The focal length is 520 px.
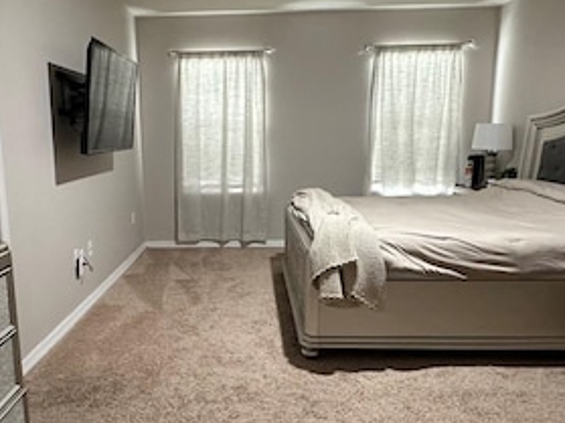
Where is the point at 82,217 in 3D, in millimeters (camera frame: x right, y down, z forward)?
(-1385, 47, 3387)

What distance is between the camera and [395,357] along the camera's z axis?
2776mm

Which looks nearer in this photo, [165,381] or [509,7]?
[165,381]

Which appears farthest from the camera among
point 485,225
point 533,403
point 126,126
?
point 126,126

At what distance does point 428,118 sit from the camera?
5.28 metres

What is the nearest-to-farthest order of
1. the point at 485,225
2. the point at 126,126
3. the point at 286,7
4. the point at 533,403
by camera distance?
the point at 533,403 → the point at 485,225 → the point at 126,126 → the point at 286,7

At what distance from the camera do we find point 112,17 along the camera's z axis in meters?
4.24

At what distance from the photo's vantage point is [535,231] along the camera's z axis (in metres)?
2.74

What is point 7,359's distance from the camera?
4.53ft

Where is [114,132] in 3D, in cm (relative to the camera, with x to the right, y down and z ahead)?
(-123, -56, 363)

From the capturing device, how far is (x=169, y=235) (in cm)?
544

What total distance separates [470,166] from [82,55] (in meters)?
3.53

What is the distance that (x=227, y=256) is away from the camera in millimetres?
4971

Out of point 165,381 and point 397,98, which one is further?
point 397,98

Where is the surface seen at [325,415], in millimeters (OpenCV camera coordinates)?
(162, 861, 2162)

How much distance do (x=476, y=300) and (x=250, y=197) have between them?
2.98 meters

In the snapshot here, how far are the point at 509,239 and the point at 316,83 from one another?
9.99 feet

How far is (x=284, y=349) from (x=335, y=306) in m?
0.42

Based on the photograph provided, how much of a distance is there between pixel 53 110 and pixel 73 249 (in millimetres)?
882

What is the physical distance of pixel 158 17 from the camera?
5053mm

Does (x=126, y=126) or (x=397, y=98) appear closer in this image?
(x=126, y=126)

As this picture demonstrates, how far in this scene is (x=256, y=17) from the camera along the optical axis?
16.8ft

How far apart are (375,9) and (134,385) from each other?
4.21 m
